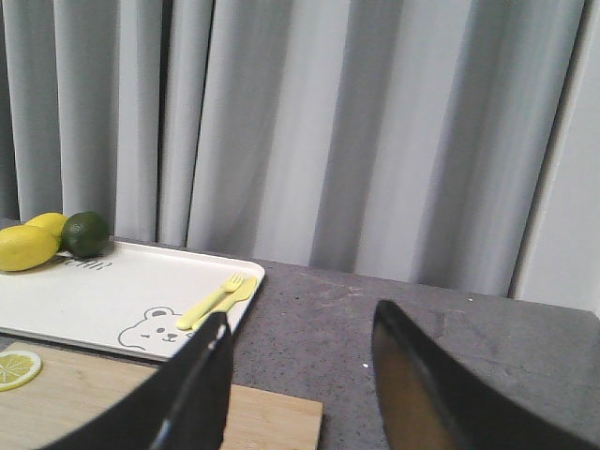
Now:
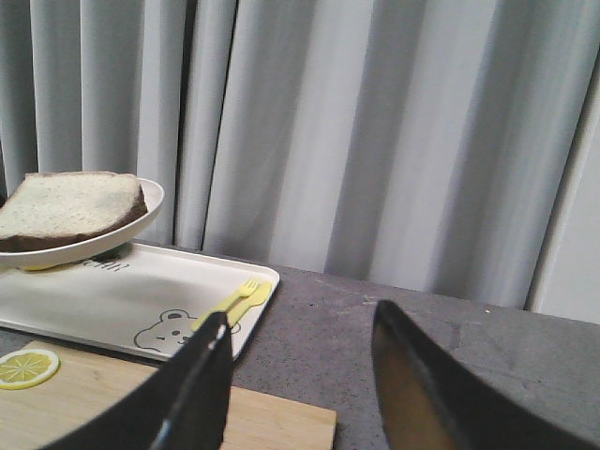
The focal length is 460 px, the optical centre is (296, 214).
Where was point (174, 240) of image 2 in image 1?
[158, 237]
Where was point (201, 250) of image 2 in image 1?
[184, 247]
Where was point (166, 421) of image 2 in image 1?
on the gripper
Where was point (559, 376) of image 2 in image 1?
[541, 361]
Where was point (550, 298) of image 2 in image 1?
[532, 285]
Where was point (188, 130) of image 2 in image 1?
[169, 126]
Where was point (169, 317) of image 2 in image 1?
[153, 314]
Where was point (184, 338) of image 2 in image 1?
[168, 335]
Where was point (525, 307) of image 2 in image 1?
[508, 295]
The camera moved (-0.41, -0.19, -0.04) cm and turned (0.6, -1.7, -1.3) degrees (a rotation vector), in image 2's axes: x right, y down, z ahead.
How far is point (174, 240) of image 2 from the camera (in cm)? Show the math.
Match in image 1: (158, 237)
Lens distortion: small
Corrected for the turn = (158, 237) rotated by (-0.6, 1.7, 1.3) degrees = (172, 239)
Shift in x = 172 − 174 = -2 px, too small to triangulate
Estimated depth ≈ 82.3 cm
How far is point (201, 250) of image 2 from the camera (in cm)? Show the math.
Match in image 1: (184, 247)
Lens distortion: small
Corrected for the turn = (184, 247) rotated by (-0.6, 1.7, 1.3) degrees = (198, 249)
Shift in x = 198 − 201 = -3 px, too small to triangulate
Estimated depth ≈ 82.0 cm
